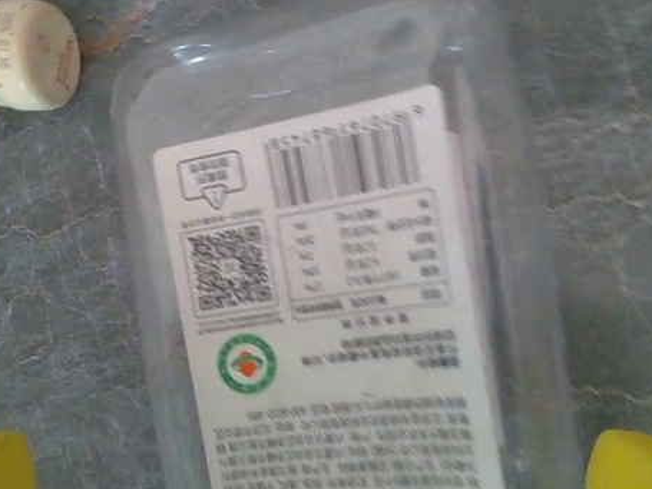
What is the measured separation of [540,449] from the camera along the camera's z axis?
15.0cm

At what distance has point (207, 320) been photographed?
0.115 m

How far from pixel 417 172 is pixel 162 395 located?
0.120 metres

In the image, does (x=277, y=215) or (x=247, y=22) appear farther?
(x=247, y=22)

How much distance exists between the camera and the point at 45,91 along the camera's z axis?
0.532 feet

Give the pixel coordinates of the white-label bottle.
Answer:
(338, 337)

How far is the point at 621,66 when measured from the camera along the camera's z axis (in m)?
0.142

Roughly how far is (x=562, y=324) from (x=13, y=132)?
0.611 feet

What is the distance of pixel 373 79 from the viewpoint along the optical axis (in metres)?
0.158

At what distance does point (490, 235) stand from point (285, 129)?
6.9 cm

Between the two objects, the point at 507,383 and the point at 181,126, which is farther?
the point at 181,126

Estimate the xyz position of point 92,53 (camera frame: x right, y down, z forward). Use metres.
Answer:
(-0.077, -0.063, 0.182)

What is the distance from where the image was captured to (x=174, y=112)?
0.175 m

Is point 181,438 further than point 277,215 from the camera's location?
Yes

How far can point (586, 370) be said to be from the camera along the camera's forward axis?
14.7 cm

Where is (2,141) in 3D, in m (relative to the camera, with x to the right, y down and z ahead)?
(-0.114, -0.036, 0.192)

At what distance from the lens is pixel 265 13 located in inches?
6.52

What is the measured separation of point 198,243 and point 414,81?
0.079 meters
